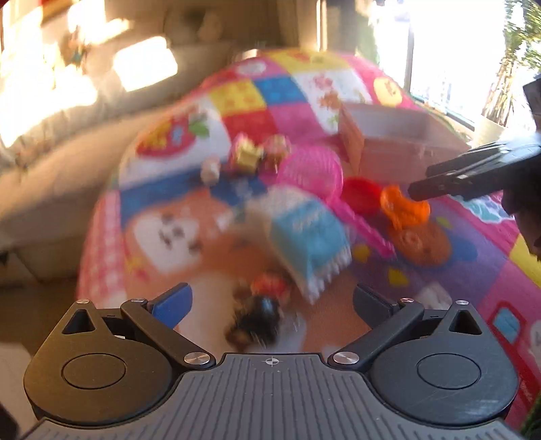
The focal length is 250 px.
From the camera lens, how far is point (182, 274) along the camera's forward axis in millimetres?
226

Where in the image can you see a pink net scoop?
[311,169]

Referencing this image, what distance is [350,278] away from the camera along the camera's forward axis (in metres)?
0.218

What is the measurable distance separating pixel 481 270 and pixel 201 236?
1.045 ft

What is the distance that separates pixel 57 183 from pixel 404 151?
2.977 feet

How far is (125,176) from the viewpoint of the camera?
1.132ft

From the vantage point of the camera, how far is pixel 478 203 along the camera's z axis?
293 mm

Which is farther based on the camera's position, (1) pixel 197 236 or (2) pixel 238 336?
(1) pixel 197 236

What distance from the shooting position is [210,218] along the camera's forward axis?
0.289 meters

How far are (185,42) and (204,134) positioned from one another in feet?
3.054

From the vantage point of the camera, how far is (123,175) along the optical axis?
0.346 metres

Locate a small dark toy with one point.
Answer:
(260,315)

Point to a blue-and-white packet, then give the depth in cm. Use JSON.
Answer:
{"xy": [308, 234], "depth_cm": 19.8}

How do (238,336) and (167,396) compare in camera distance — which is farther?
(238,336)

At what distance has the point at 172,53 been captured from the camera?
0.901 metres

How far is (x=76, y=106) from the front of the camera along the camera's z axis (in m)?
0.868

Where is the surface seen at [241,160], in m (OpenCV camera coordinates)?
(-0.040, -0.084, 0.330)

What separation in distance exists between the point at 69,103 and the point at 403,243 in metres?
1.433

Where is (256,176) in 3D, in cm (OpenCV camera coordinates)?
(-2.1, -6.7, 35.6)
